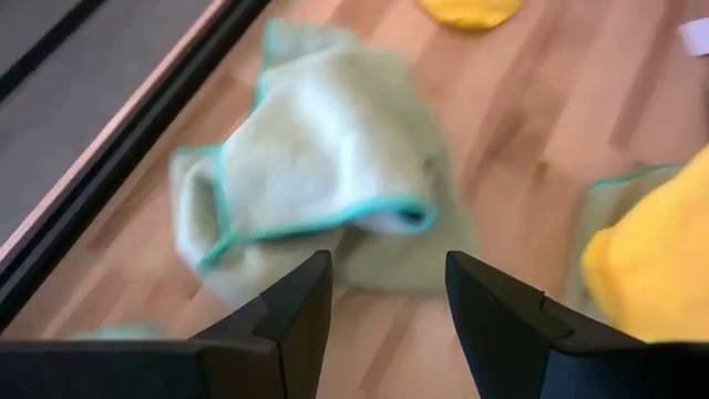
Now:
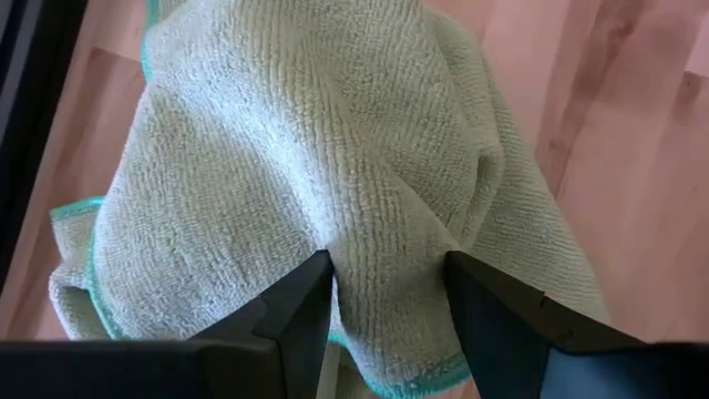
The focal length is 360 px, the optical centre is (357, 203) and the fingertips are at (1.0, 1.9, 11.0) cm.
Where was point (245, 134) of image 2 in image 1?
[320, 122]
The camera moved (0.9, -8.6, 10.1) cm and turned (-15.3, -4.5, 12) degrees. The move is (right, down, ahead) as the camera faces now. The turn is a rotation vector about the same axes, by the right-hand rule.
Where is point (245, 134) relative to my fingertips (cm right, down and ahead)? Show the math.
Same point in image 1: (320, 122)
Lens distortion: small
Without the rotation = (320, 122) rotated by (15.3, 4.5, -12) degrees = (318, 21)
Parallax in y = 21 - 134 = -113 px
Pixels from centre = 21 - 203 = -182 px
Depth = (focal length × move down - pixels from centre × move ahead) / parallax = (360 × (-8.6) - (-182) × 10.1) / (-113) = (-3096 - (-1838.2)) / (-113) = -1257.8 / (-113) = 11.1 cm
Right of the camera = (x - centre x) × depth / focal length = (245 - 357) × 11.1 / 360 = -3.5 cm
Down from the camera = (y - centre y) × depth / focal length = (134 - 203) × 11.1 / 360 = -2.1 cm
From the fingertips = (right, down, depth) - fingertips = (-3.5, -2.1, 11.1) - (1.0, 1.9, 11.0) = (-4.5, -4.0, 0.1) cm
Between the fingers? no
